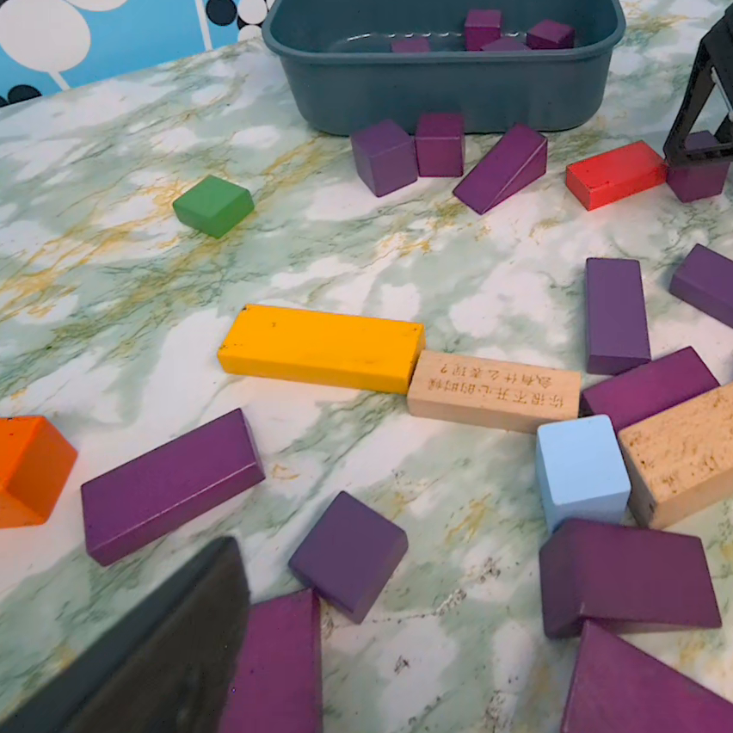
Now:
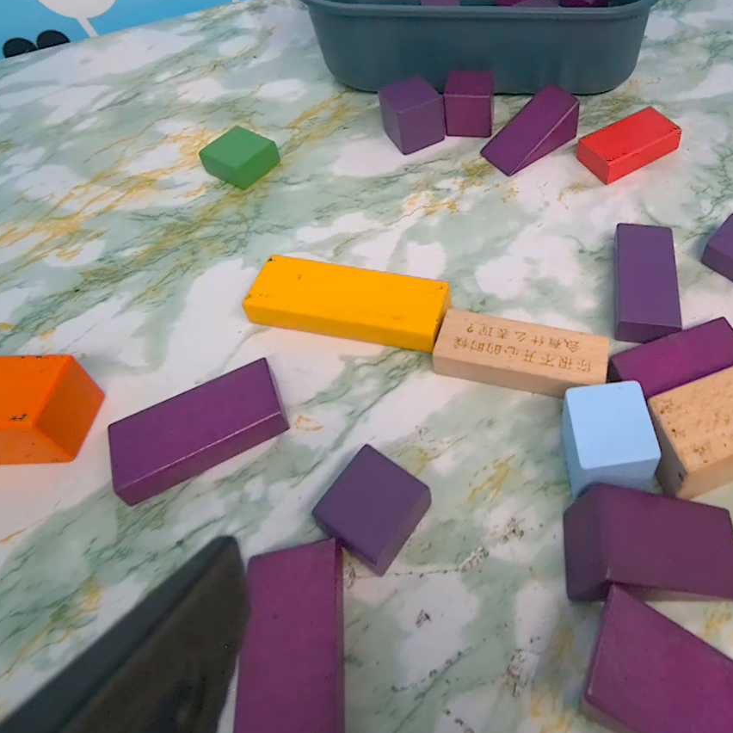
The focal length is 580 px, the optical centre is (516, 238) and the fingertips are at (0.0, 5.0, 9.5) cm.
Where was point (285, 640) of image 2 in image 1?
[263, 695]
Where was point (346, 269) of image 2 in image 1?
[321, 314]
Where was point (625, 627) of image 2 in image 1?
[600, 662]
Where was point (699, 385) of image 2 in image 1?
[667, 416]
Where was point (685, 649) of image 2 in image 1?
[659, 680]
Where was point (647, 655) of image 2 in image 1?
[622, 688]
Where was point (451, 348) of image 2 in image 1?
[425, 390]
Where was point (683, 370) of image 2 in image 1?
[652, 401]
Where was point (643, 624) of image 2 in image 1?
[618, 657]
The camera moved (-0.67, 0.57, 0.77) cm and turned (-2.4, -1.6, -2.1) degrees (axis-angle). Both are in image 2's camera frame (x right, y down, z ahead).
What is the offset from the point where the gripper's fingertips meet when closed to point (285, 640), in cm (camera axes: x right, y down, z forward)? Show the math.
Match in image 1: (263, 695)
Lens distortion: small
Corrected for the turn = (263, 695) rotated by (2.4, 1.6, 2.1) degrees = (274, 643)
Parallax in x = 274 - 285 = -11 px
Pixels from centre = 274 - 516 = -242 px
Depth = (focal length * move right - pixels from centre * move ahead) / parallax = (580 * (-0.67) - (-242) * 0.77) / (-11) = (-388.6 - (-186.34)) / (-11) = -202.26 / (-11) = 18.4 cm
Right of the camera: about -7.4 cm
Down from the camera: about 12.0 cm
From the fingertips = (right, down, depth) - fingertips = (-7.4, 12.0, 18.4) - (0.0, 5.0, 9.5) = (-7.4, 7.0, 8.9) cm
Between the fingers? no
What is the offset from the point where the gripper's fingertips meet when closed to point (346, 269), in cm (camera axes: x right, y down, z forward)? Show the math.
Match in image 1: (321, 314)
Lens distortion: small, but non-square pixels can throw off triangulation
Estimated depth: about 27.9 cm
Right of the camera = (x - centre x) * depth / focal length = (346 - 516) * 27.9 / 580 = -8.2 cm
Down from the camera = (y - centre y) * depth / focal length = (269 - 238) * 27.9 / 580 = 1.5 cm
From the fingertips = (right, down, depth) - fingertips = (-8.2, 1.5, 27.9) - (0.0, 5.0, 9.5) = (-8.2, -3.5, 18.4) cm
Between the fingers? no
